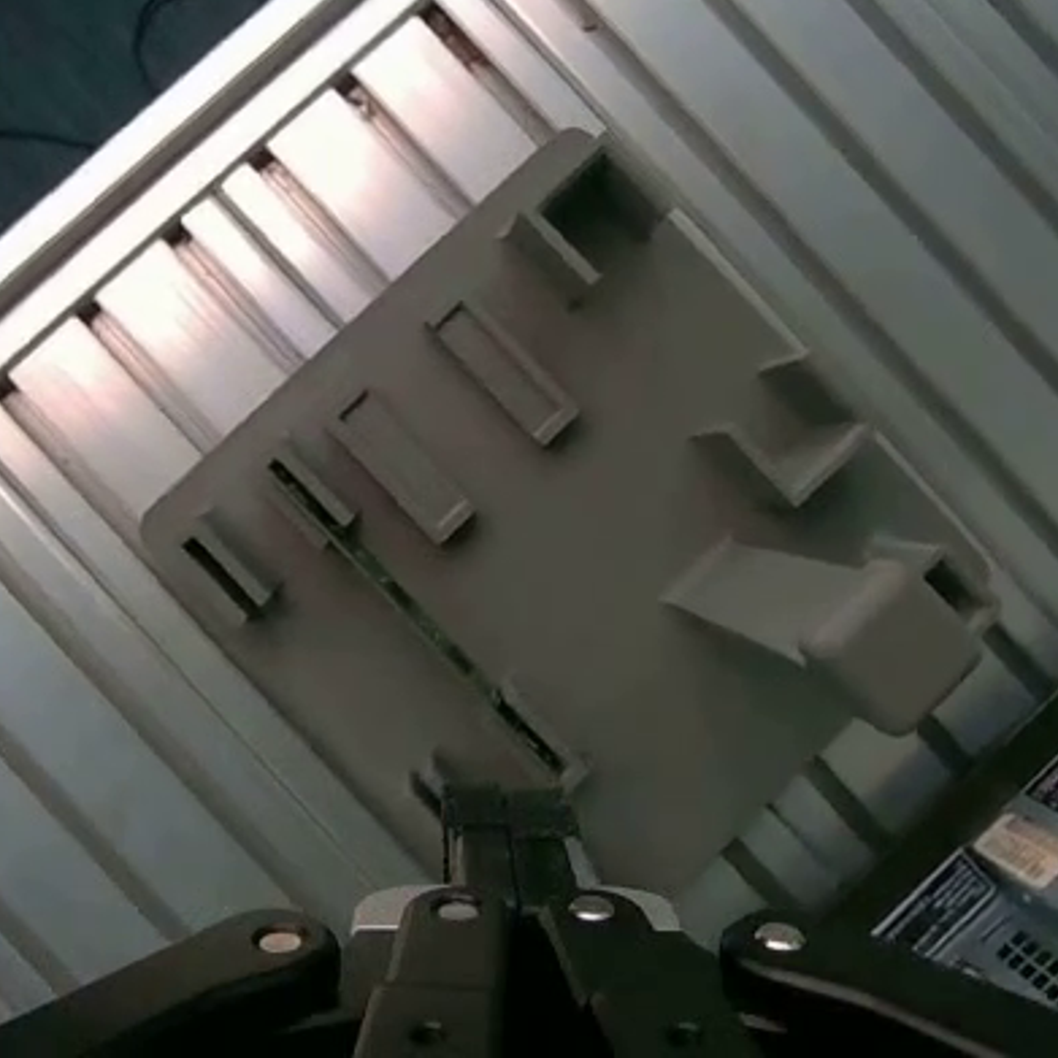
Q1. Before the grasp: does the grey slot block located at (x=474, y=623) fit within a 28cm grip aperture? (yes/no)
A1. yes

